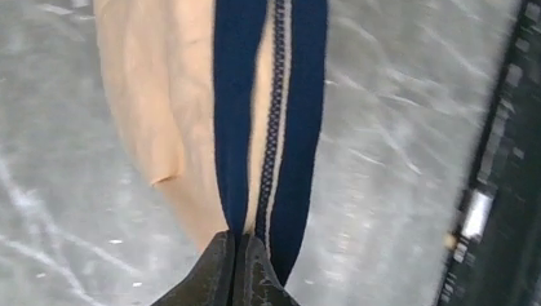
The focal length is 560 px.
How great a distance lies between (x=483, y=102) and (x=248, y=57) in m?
0.255

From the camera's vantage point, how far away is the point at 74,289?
0.336 m

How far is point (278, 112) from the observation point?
14.5cm

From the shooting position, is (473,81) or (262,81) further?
(473,81)

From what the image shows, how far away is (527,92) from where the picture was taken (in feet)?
1.176

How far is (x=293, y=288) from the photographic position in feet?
1.156

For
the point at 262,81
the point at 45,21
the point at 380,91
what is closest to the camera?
the point at 262,81

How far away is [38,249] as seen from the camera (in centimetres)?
33.1

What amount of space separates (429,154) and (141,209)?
18.3 centimetres

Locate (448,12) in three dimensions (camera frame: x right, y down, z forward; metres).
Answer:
(0.110, -0.086, 0.349)

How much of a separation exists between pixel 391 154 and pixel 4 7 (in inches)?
9.64

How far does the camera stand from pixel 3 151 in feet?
1.064

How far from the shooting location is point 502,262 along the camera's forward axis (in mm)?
365

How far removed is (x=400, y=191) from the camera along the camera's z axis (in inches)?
13.99

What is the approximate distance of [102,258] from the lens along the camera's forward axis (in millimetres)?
336

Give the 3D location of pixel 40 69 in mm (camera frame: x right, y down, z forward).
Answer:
(-133, -48, 323)

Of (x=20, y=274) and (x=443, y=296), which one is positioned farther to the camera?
(x=443, y=296)

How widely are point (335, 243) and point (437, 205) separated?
0.071m

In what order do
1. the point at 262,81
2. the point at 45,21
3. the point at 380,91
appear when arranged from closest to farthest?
the point at 262,81
the point at 45,21
the point at 380,91

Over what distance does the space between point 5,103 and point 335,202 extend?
205mm

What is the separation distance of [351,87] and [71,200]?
0.600ft

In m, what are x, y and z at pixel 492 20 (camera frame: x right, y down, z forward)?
(0.138, -0.083, 0.353)
